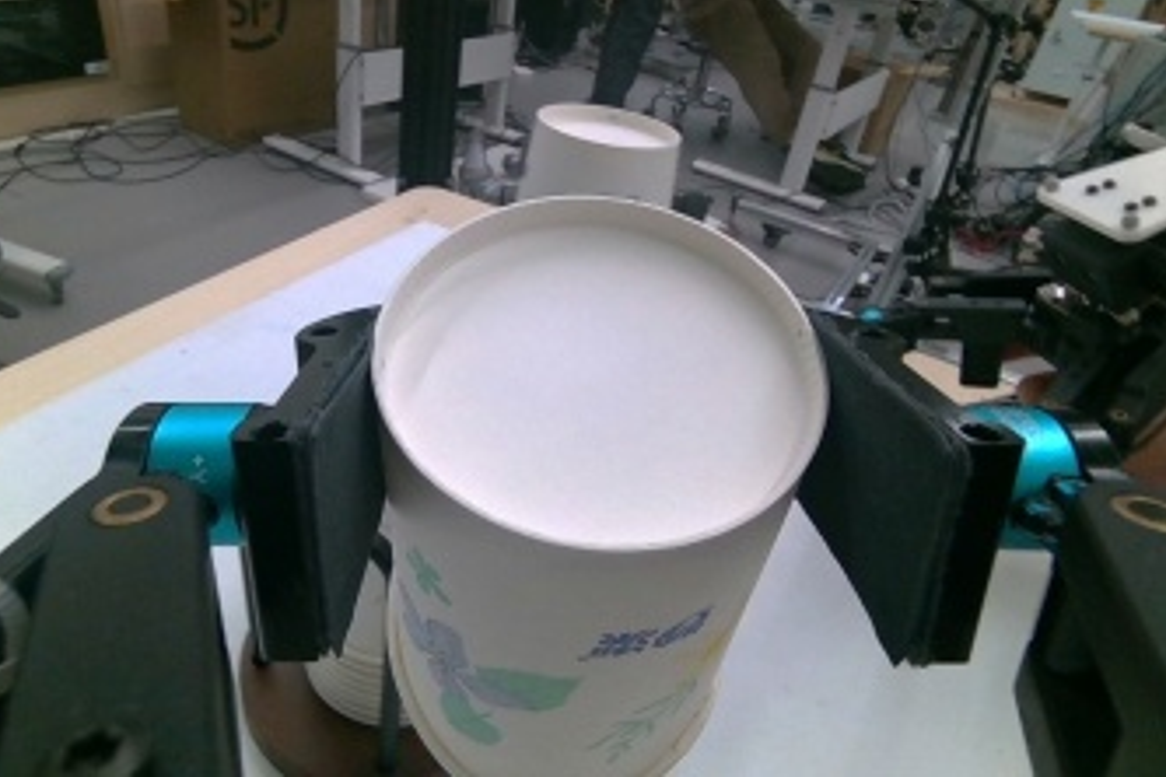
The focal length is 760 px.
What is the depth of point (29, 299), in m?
1.628
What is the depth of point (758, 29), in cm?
283.0
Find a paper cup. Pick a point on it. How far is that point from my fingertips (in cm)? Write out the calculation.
Where the fingertips would meet: pixel (586, 407), depth ≈ 11.4 cm
Paper cup: pixel (600, 376), depth ≈ 9.4 cm
Ahead = object depth − fingertip depth = 9.4 − 11.4 = -2.0 cm
Right of the fingertips ≈ 0.0 cm
Down from the fingertips ≈ -0.5 cm
Total distance = √(ahead² + right² + down²) = √((-2.0)² + 0.0² + (-0.5)²) = 2.1 cm
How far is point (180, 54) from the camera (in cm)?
244.5
